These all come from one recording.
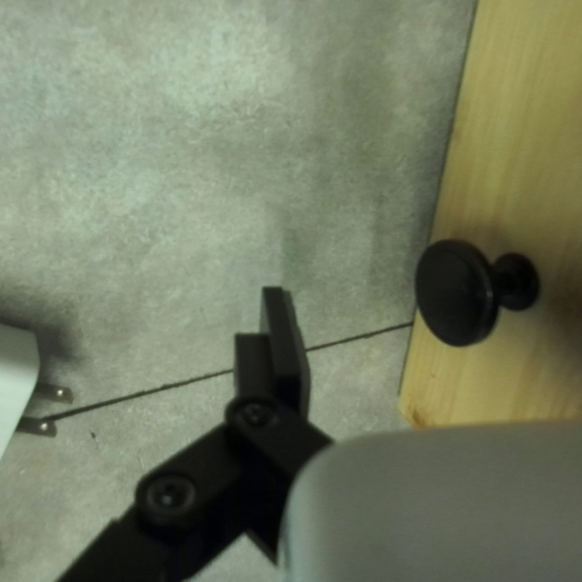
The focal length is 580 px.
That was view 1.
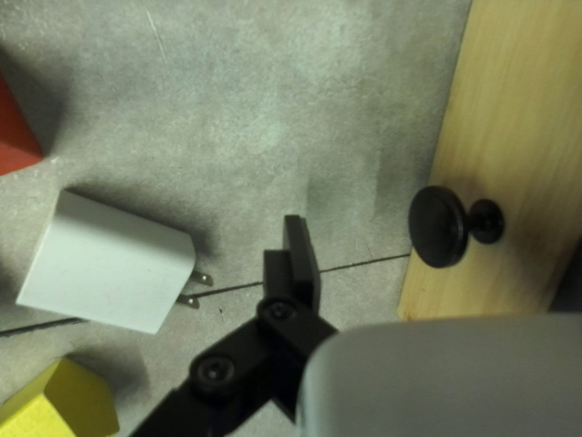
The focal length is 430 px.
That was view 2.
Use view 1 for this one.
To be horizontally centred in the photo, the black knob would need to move left.
